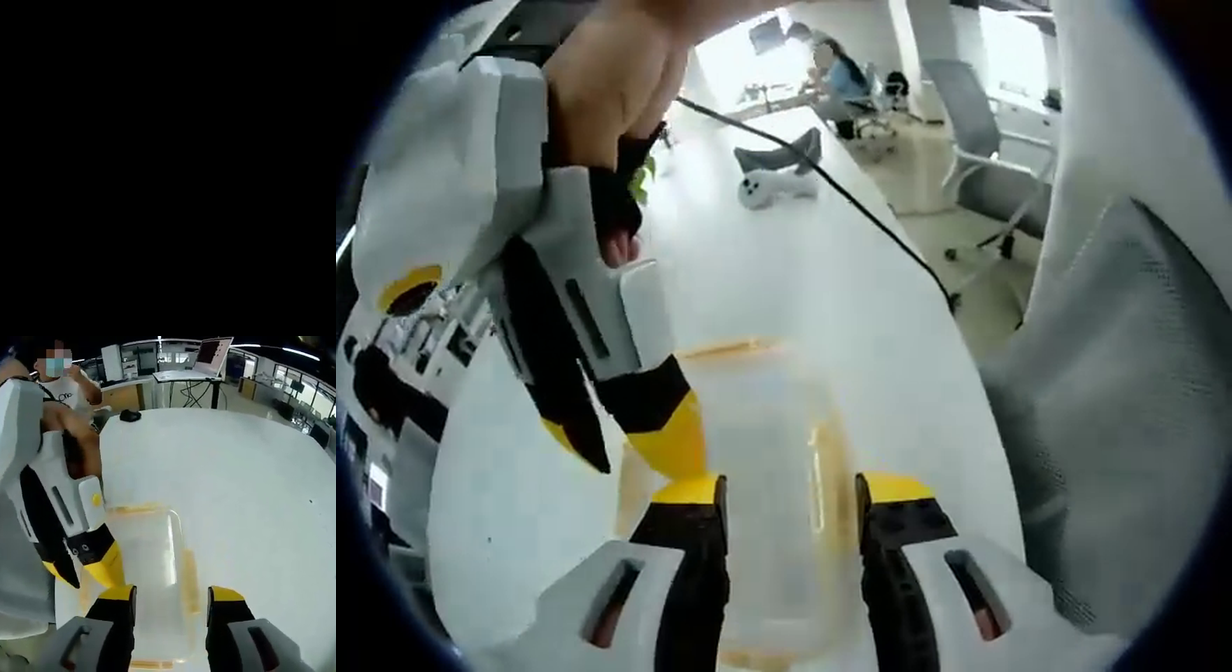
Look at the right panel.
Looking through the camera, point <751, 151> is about 0.50 meters away.
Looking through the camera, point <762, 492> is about 0.18 meters away.
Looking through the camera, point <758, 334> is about 0.28 meters away.
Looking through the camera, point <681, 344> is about 0.29 meters away.
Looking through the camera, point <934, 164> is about 2.10 meters away.
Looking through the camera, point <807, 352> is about 0.25 meters away.
